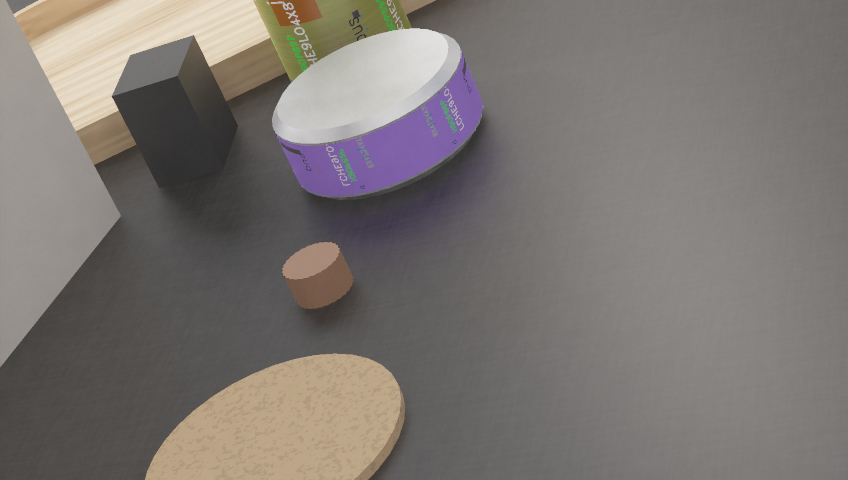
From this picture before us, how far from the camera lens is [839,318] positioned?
2.131ft

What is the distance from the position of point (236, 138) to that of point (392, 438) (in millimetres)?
285

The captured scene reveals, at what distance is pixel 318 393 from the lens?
72.0 centimetres

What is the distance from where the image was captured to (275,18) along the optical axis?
2.973ft

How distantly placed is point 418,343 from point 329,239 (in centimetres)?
10.3

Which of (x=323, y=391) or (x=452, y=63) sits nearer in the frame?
(x=323, y=391)

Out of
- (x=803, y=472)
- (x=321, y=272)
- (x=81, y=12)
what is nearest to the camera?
(x=803, y=472)

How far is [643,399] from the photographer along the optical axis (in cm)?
65.3

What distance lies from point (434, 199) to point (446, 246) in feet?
0.130

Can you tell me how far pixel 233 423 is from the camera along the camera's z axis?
0.724 metres

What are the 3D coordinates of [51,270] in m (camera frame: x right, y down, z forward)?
(-0.158, 0.013, 0.866)

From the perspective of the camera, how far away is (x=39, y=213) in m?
0.863

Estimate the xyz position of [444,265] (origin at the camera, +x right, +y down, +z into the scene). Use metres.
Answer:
(0.008, 0.010, 0.769)

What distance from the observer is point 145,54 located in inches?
36.30

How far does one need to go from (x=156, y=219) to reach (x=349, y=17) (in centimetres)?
12.3

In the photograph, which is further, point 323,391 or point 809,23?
point 809,23

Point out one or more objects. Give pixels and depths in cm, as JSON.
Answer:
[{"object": "can", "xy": [378, 114], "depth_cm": 81.6}]

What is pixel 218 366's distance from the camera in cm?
76.9
